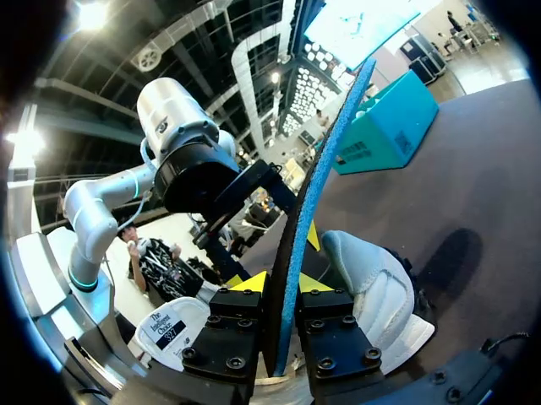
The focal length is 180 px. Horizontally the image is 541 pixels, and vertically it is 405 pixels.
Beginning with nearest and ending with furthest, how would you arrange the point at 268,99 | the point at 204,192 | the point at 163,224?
the point at 204,192 → the point at 163,224 → the point at 268,99

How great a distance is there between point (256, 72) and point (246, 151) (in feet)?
10.923

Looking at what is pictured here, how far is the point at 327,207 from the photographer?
50.7 cm

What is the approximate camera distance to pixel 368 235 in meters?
0.264

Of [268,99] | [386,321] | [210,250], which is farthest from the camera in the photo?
[268,99]

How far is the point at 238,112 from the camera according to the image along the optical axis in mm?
6382

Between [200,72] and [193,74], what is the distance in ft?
0.741

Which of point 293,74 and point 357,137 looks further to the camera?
point 293,74

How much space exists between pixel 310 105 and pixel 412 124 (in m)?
7.138

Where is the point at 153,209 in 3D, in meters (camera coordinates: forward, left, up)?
(4.556, 4.070, -0.068)

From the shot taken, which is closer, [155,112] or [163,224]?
[155,112]

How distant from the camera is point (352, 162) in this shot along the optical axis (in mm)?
489

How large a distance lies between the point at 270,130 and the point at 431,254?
7570 millimetres

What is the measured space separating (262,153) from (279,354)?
23.880ft

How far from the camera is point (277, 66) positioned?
514.4 cm

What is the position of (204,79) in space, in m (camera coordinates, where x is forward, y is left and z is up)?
(4.249, 2.498, 4.135)

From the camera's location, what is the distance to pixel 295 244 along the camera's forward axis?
7.4cm

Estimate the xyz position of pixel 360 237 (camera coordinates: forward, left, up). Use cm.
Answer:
(28.0, -13.3, -5.1)

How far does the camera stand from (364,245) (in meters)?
0.101

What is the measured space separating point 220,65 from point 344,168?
19.821 ft

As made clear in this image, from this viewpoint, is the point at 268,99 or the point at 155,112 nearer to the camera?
the point at 155,112

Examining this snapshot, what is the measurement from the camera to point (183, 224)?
4.743 metres

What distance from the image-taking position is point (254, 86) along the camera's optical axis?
5502 millimetres
